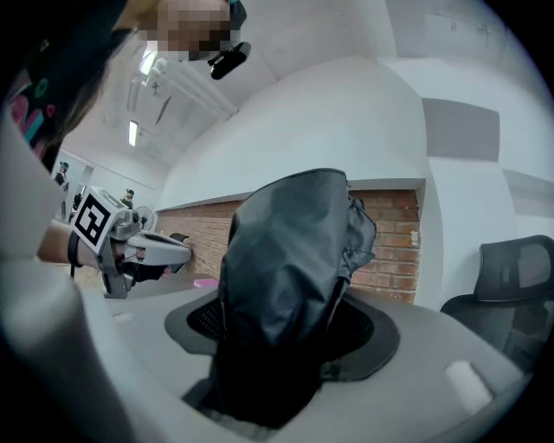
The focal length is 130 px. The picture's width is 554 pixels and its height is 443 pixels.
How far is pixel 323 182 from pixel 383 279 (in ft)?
1.949

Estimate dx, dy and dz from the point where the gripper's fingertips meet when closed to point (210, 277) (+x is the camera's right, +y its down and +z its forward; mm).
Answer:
(-552, 421, 834)

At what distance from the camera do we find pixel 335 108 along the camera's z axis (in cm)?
60.3

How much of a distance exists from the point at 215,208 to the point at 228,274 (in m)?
1.297

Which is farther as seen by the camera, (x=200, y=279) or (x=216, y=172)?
(x=216, y=172)

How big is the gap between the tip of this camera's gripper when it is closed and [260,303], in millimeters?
37

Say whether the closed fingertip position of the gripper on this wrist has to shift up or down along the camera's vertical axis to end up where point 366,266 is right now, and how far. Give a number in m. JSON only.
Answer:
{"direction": "down", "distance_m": 0.147}

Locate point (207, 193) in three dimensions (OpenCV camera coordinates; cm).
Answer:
(-67.9, -24.4, 112.6)

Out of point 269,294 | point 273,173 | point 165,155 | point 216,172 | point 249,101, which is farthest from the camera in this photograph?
point 165,155

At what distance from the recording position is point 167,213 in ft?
7.860

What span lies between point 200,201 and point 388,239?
148.6cm

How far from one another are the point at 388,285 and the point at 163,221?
3.799m

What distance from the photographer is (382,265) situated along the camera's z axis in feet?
1.463

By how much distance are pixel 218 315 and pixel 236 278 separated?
3.3 cm

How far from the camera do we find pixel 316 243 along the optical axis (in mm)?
76

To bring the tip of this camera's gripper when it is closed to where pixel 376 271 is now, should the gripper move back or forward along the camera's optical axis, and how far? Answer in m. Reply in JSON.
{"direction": "forward", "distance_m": 0.346}

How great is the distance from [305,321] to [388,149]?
26.33 inches

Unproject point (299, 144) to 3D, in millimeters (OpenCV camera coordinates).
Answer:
(111, -421, 676)

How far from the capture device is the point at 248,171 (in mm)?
852

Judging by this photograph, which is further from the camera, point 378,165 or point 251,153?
point 251,153

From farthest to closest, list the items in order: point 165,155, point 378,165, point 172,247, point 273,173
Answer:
point 165,155, point 273,173, point 378,165, point 172,247

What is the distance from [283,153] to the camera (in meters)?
0.723

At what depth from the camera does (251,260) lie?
0.257 feet

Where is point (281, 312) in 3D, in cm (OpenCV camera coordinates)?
(0.1, 5.6, 6.9)

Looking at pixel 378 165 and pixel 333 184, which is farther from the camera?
pixel 378 165

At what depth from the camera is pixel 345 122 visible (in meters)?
0.548

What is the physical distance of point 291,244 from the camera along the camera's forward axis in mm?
77
